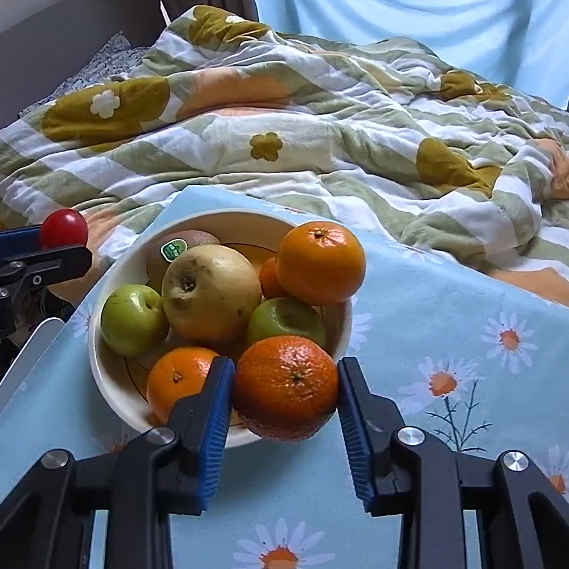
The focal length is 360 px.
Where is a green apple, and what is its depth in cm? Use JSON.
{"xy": [133, 323], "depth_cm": 23.0}
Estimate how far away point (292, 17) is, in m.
1.214
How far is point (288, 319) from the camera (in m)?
0.221
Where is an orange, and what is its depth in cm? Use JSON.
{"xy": [285, 386], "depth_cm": 10.3}
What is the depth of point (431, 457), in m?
0.069
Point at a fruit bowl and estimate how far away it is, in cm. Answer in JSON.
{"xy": [256, 234], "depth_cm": 30.7}
